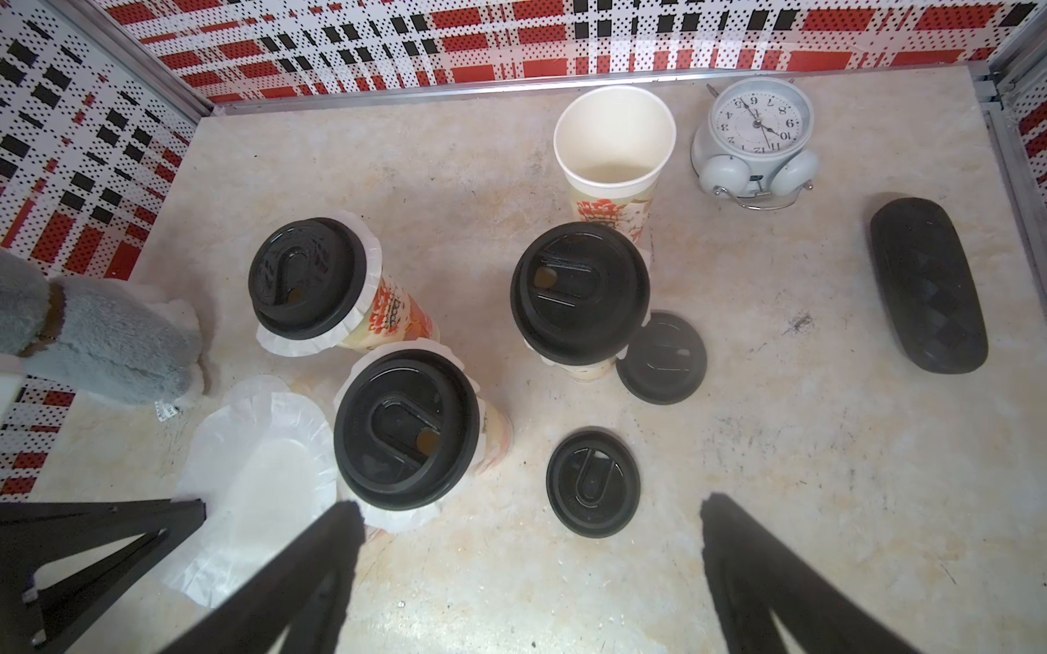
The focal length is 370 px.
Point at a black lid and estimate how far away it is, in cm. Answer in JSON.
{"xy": [579, 294], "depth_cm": 22.6}
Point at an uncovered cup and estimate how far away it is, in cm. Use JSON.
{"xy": [616, 128], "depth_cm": 31.1}
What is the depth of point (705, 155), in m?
0.416
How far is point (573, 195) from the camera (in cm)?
30.2
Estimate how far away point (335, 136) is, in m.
0.572
